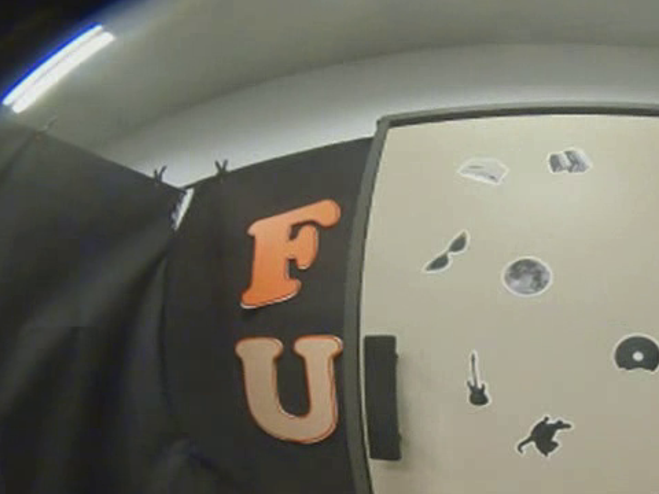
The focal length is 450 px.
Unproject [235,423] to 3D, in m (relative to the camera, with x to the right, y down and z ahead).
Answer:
(-0.266, 0.455, 1.033)

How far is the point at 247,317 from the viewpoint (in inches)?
42.82

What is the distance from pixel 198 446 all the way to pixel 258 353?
353mm

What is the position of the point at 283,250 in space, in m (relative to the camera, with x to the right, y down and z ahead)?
(-0.110, 0.005, 1.081)

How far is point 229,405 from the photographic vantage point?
1.053m

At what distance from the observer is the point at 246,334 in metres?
1.076

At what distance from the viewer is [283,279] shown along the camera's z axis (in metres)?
1.056

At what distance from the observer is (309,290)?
40.03 inches

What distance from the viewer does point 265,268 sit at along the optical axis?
109.3 cm

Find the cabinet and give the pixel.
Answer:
[552, 367]

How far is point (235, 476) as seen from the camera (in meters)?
0.997

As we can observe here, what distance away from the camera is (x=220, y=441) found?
104.0 cm
